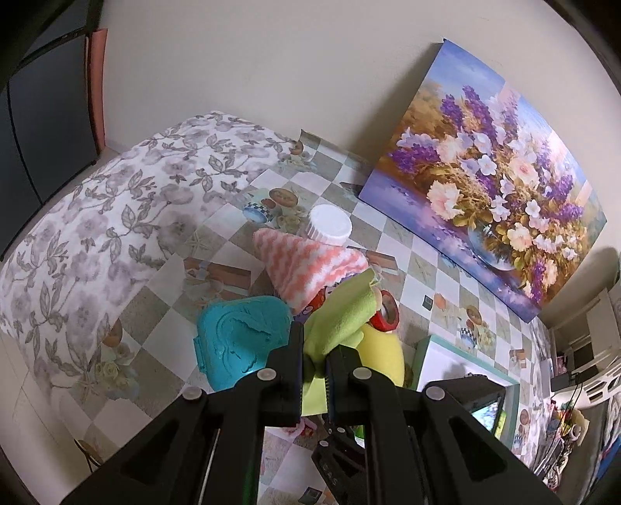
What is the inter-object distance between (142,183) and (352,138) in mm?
458

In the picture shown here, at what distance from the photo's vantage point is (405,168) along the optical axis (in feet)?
1.31

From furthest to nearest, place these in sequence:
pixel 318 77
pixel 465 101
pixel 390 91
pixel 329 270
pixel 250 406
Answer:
pixel 318 77 → pixel 390 91 → pixel 465 101 → pixel 329 270 → pixel 250 406

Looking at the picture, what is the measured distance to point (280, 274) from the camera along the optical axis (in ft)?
0.83

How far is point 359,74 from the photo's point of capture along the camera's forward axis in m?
0.38

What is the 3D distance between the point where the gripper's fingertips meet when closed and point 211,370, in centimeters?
9.1

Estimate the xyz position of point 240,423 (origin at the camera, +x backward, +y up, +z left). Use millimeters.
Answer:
(-55, -44, 19)

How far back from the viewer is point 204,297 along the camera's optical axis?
0.27 m

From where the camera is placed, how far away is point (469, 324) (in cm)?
37.7

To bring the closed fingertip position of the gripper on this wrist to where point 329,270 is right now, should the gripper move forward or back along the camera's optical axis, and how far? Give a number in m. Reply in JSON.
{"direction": "forward", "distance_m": 0.109}

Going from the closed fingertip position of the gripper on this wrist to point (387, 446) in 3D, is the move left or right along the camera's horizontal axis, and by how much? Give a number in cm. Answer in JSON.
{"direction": "right", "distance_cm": 2.0}

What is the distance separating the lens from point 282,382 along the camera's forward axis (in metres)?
0.08

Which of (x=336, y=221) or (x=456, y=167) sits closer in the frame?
(x=336, y=221)

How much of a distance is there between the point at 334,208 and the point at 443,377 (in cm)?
30.0

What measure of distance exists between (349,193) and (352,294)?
396 millimetres

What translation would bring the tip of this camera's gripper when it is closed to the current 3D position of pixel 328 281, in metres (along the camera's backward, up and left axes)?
(-0.128, 0.019, -0.021)

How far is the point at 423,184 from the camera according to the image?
1.324 feet

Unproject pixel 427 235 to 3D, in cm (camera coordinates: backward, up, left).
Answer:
(-45.2, 6.4, -24.6)

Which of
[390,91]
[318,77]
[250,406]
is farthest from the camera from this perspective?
[318,77]

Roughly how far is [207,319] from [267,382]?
124 mm

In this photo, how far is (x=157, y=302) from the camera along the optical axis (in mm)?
249

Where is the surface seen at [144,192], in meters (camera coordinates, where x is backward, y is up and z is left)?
(-0.327, 0.129, 0.285)

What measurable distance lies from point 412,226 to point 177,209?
438 millimetres

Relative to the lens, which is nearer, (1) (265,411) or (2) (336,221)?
(1) (265,411)

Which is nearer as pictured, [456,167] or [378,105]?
[456,167]

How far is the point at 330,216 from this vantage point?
26.0 cm

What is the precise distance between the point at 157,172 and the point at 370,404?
0.48m
